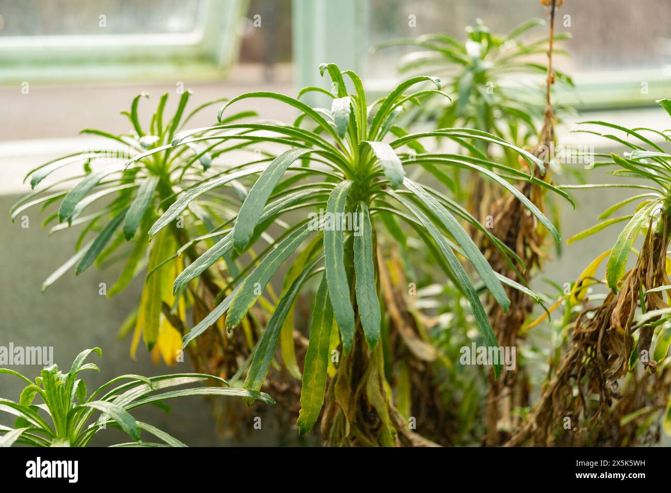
Query: Any idea how far the yellowing leaf seen at <586, 278> is from the narrow green leaf seen at <460, 278>? Write numbers in words.
Result: nineteen centimetres
Query: Depth estimate for the narrow green leaf seen at <460, 278>, please. Write numbers in words.
Result: seventy-three centimetres
Query: For this image, is the rosette of long leaves seen at <340, 187> less than 50 centimetres away from the camera? (Y/N)
Result: N
Query: The spot at pixel <117, 306> and the rosette of long leaves seen at <340, 187>: distance? Write numbers in words.
Result: forty-nine centimetres
Query: Tell me how far into the scene the spot at pixel <18, 119> sits, measured from the camera. Write numbers in words.
Result: one hundred twenty-three centimetres
Query: Give me the depth of the yellowing leaf seen at <586, 278>. Write numbers in words.
Result: eighty-six centimetres
